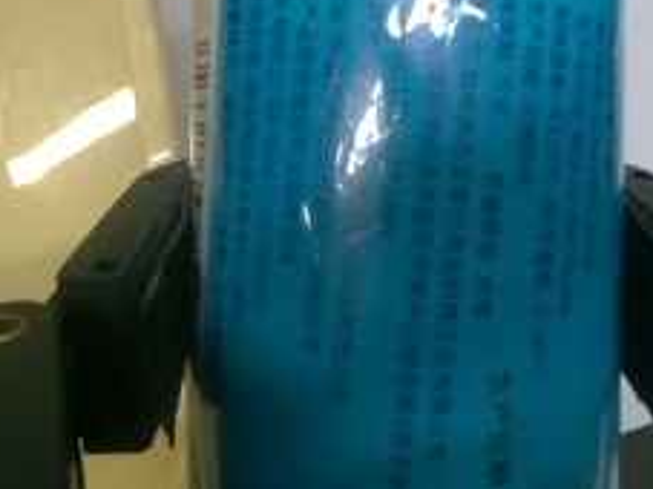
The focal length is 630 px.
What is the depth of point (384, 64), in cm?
6.6
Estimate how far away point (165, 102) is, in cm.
31.4
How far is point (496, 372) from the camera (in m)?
0.067
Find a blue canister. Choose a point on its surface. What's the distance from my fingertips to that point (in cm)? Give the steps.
Where the fingertips would meet: pixel (384, 202), depth ≈ 11.4 cm
Blue canister: pixel (412, 162), depth ≈ 6.6 cm
Ahead = object depth - fingertip depth = 6.6 - 11.4 = -4.8 cm
Right of the fingertips ≈ -0.1 cm
Down from the fingertips ≈ -0.7 cm
Distance = √(ahead² + right² + down²) = √((-4.8)² + (-0.1)² + (-0.7)²) = 4.9 cm
